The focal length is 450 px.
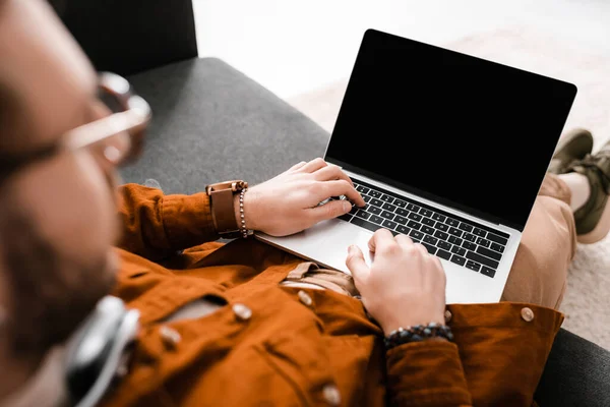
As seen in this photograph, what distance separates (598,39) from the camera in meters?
2.28

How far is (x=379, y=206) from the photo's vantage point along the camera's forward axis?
83cm

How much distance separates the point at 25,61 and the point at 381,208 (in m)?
0.67

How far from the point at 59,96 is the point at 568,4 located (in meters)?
3.09

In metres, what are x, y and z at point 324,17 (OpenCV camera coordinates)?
(0.11, -1.00, 2.43)

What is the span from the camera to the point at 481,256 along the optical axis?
0.75 meters

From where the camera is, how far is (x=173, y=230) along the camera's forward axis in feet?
2.37

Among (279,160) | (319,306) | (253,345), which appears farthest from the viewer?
(279,160)

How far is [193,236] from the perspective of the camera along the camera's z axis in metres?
0.73

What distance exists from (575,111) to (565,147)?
656 mm

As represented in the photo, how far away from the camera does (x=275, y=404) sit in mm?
424

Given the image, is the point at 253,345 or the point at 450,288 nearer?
the point at 253,345

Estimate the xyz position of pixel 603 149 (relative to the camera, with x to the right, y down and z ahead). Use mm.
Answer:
(826, -150, 1249)

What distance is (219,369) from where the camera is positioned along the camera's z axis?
0.45m

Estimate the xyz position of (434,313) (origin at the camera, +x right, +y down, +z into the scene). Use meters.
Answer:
(0.16, 0.14, 0.56)

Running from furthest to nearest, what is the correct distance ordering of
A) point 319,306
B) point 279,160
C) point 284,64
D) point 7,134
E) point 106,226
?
point 284,64, point 279,160, point 319,306, point 106,226, point 7,134

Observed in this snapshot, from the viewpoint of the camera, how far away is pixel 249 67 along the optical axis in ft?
6.94

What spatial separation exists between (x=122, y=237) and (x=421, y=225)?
0.50 meters

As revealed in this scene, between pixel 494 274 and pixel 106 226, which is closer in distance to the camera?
pixel 106 226

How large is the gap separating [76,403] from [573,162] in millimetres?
1286

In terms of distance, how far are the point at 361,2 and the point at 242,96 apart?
5.59 ft

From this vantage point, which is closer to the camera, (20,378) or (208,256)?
(20,378)

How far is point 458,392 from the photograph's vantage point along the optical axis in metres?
0.49
